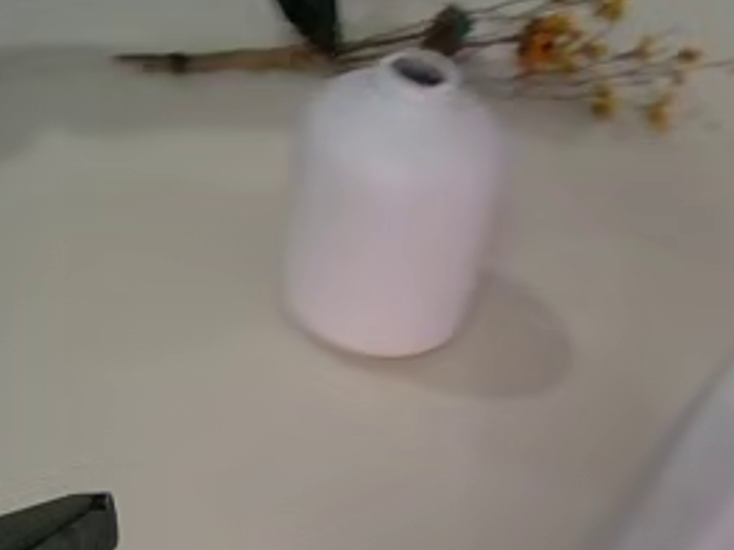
Prompt: Along the viewing direction, how far away is point <422, 76>, in centimetres?
Response: Roughly 37.6 centimeters.

Prompt: Determine whether point <584, 85> is located at a distance greater than 41 centimeters from the camera. Answer yes or no.
Response: Yes.

Prompt: how far between point <475, 247> and point <408, 386>
Use centimetres.
Response: They're about 5.5 centimeters apart.

Prompt: How far apart, point to point, are point <422, 76> and point <266, 358>, in centimetres?
Response: Close to 11.1 centimeters.

